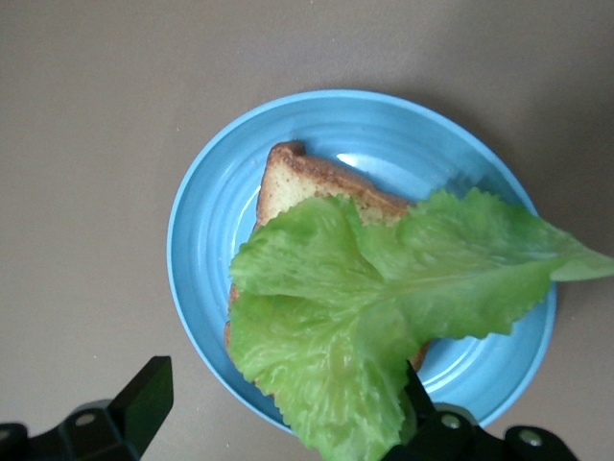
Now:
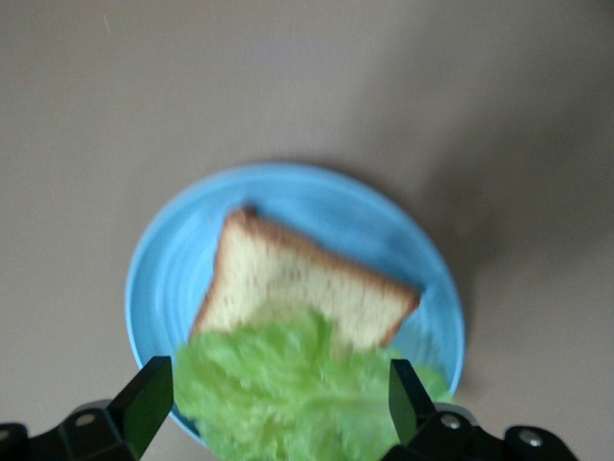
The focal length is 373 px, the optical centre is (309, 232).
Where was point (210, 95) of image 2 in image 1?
[255, 18]
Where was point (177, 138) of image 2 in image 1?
[219, 72]
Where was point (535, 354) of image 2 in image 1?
out of view
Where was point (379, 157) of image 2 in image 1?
[455, 80]
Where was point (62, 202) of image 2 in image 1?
[107, 150]
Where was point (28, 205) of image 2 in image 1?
[76, 154]
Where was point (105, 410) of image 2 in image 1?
on the gripper
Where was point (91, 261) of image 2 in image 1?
[136, 213]
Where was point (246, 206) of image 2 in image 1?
[293, 142]
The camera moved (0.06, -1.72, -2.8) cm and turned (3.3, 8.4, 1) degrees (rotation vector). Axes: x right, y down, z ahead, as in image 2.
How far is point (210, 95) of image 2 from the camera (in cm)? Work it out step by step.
Match in image 1: (255, 18)
Lens distortion: small
Corrected for the turn = (255, 18) rotated by (-3.3, -8.4, -1) degrees = (197, 41)
Parallax in y = 41 − 95 = -54 px
Pixels from centre = 41 − 232 = -191 px
Depth = (focal length × move down − pixels from centre × move ahead) / parallax = (373 × (-1.72) − (-191) × (-2.8)) / (-54) = (-641.56 − 534.8) / (-54) = -1176.36 / (-54) = 21.8 cm
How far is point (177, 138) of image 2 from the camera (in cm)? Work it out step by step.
Match in image 1: (219, 72)
Lens distortion: small
Corrected for the turn = (219, 72) rotated by (-3.3, -8.4, -1) degrees = (159, 92)
Parallax in y = 92 − 138 = -46 px
Pixels from centre = 92 − 232 = -140 px
Depth = (focal length × move down − pixels from centre × move ahead) / parallax = (373 × (-1.72) − (-140) × (-2.8)) / (-46) = (-641.56 − 392) / (-46) = -1033.56 / (-46) = 22.5 cm
